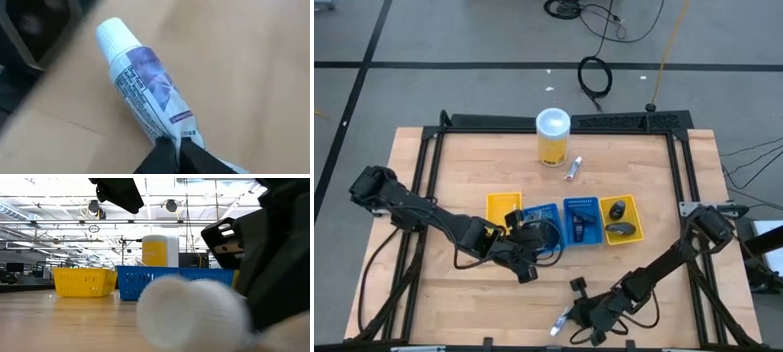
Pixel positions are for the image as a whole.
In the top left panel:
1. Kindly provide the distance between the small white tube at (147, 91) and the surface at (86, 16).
8 cm.
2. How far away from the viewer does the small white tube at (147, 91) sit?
11 cm.
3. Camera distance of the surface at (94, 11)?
16 cm.
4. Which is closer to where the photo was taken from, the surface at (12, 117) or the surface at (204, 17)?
The surface at (12, 117).
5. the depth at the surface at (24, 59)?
11 cm.
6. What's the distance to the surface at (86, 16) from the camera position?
16 cm.
